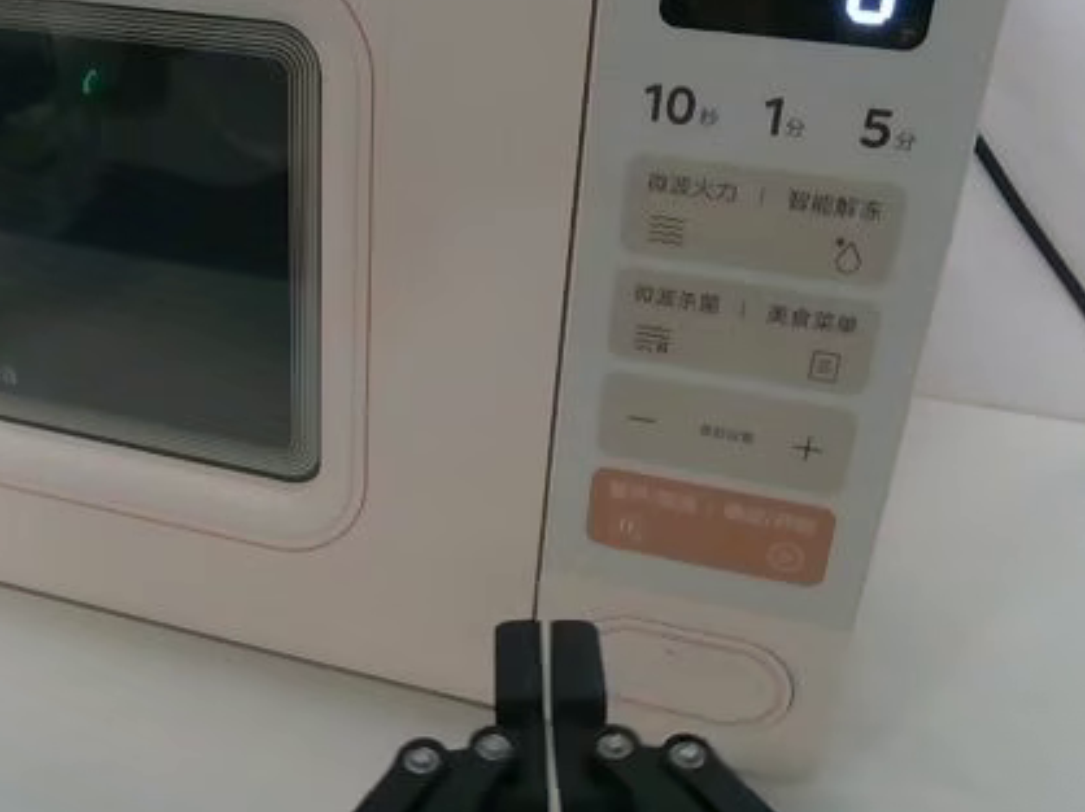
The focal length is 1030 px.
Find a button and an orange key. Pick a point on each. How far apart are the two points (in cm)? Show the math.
Button: at (683, 665), depth: about 26.5 cm
Orange key: at (709, 520), depth: about 24.8 cm
Difference across the image: about 4.2 cm
Depth difference = 26.5 - 24.8 = 1.7 cm
Total distance = sqrt(difference across the image^2 + depth difference^2) = sqrt(4.2^2 + 1.7^2) = 4.5 cm
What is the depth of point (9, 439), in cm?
30.4
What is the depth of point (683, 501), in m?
0.248
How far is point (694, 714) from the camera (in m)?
0.271
